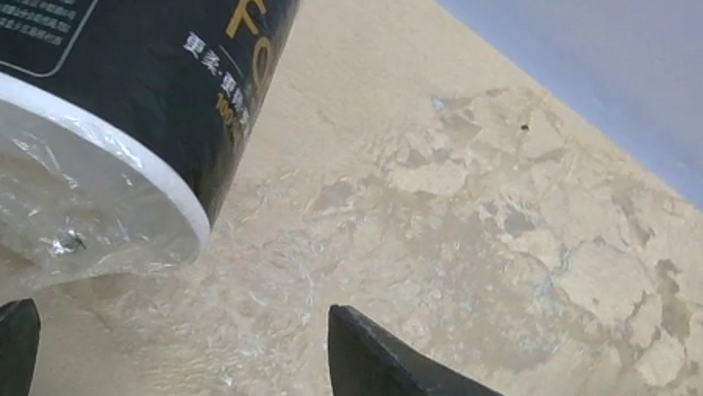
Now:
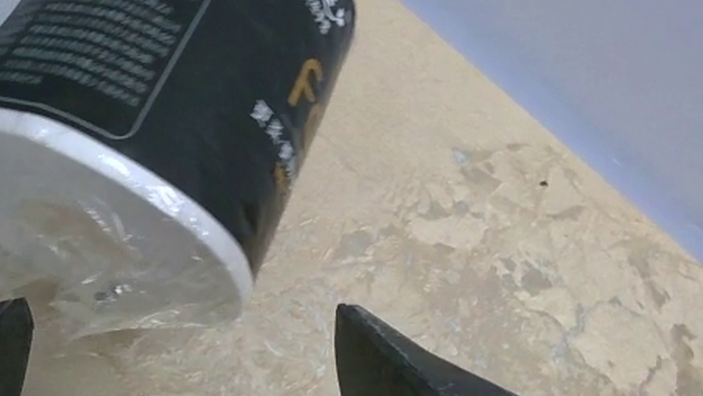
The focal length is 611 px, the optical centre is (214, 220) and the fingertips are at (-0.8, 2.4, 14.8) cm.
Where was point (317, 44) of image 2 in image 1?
out of view
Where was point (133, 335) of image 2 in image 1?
[115, 290]
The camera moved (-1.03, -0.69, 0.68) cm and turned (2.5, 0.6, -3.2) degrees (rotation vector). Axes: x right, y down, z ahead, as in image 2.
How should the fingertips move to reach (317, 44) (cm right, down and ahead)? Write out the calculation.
Same point in image 1: out of view, so can't triangulate
Depth by eye ≈ 16.1 cm
Right of the camera = (x − centre x) × depth ÷ focal length = (317 − 214) × 16.1 ÷ 611 = 2.7 cm
Down from the camera = (y − centre y) × depth ÷ focal length = (44 − 220) × 16.1 ÷ 611 = -4.6 cm
From the fingertips = (right, down, depth) − fingertips = (2.7, -4.6, 16.1) − (-0.8, 2.4, 14.8) = (3.5, -7.0, 1.3) cm
Between the fingers? no
